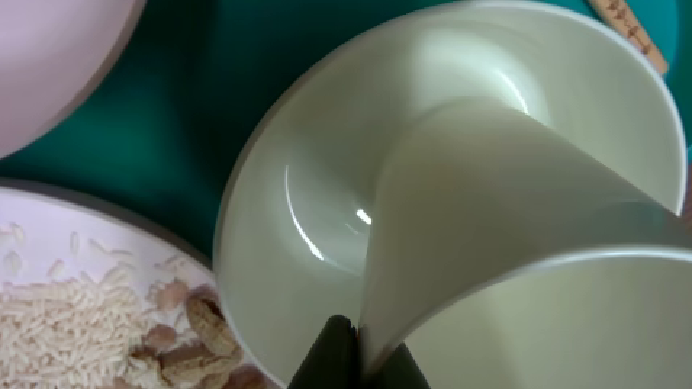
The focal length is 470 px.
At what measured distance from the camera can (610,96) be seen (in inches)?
4.46

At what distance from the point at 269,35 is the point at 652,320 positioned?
0.12m

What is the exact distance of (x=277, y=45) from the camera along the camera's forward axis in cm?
13.1

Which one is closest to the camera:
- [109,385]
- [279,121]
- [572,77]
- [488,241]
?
[488,241]

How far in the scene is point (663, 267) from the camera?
10.3cm

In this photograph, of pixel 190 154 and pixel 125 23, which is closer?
pixel 125 23

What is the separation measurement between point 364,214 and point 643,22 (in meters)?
0.11

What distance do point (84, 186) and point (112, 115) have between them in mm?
25

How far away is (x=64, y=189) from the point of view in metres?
0.14

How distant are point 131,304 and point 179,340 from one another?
2.1cm

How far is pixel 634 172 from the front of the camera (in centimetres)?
12.1

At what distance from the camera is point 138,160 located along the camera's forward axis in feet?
0.47

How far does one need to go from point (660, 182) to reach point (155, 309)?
0.514 feet

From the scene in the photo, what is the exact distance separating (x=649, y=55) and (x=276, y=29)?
0.12 metres

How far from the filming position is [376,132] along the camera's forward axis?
0.14m

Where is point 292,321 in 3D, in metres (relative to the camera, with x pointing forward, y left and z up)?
(0.137, 0.015, -0.036)

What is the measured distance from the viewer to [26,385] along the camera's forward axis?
16.0cm

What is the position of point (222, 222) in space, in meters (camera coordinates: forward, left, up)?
(0.102, 0.026, -0.006)

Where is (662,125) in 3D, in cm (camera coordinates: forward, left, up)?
(10.8, -7.5, 1.6)

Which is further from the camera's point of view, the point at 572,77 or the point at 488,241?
the point at 572,77

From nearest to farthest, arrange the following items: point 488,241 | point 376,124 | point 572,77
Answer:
point 488,241
point 572,77
point 376,124

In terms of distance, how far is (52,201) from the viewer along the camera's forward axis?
135 millimetres

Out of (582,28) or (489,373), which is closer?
(582,28)
